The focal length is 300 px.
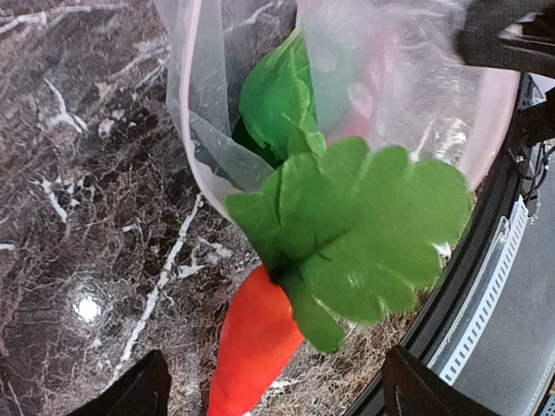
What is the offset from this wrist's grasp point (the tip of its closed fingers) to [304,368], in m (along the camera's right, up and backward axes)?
(0.027, -0.083, -0.137)

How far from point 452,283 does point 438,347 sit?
0.241 feet

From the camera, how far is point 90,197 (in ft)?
0.647

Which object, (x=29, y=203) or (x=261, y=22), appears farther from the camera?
(x=261, y=22)

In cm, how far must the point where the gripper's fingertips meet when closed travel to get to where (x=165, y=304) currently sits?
14.0

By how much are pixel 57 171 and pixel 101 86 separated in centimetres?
7.8

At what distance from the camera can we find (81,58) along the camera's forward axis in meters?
0.202

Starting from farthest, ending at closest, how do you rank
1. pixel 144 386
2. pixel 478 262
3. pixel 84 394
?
pixel 478 262
pixel 84 394
pixel 144 386

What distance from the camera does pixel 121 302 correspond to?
19.6 centimetres

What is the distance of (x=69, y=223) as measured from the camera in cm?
19.0

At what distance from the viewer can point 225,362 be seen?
0.481 feet

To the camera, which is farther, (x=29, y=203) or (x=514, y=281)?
(x=514, y=281)

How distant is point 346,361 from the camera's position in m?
0.240

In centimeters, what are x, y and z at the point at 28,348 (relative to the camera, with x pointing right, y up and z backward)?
(-19.6, -11.3, -16.7)

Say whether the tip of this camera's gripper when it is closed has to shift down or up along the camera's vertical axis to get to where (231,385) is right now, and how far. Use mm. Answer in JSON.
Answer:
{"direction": "down", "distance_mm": 48}

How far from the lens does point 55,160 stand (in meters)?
0.191

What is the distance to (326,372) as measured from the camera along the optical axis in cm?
23.4

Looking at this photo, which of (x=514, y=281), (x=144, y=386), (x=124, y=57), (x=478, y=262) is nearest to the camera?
(x=144, y=386)

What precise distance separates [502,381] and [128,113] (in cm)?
59.3

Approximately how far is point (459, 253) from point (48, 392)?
0.433 m

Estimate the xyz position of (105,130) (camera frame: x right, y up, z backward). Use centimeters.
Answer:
(-13.0, 6.2, -20.5)

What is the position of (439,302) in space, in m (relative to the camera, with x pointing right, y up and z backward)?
(0.184, -0.102, -0.277)

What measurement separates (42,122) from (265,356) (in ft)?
0.790

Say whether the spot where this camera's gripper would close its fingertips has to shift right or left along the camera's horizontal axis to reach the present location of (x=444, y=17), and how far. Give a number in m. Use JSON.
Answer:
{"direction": "right", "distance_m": 0.050}

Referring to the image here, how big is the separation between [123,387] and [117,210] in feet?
0.534

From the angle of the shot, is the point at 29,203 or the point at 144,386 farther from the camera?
the point at 29,203

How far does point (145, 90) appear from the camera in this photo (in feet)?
0.710
